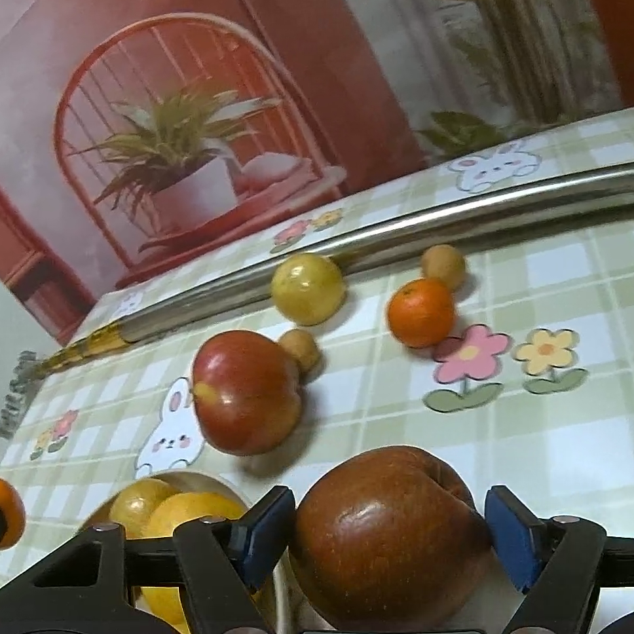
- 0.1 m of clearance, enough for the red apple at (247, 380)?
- Yes.
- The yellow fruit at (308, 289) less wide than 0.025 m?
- No.
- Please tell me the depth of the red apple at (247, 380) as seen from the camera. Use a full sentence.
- The camera's distance to the red apple at (247, 380) comes out to 0.241 m.
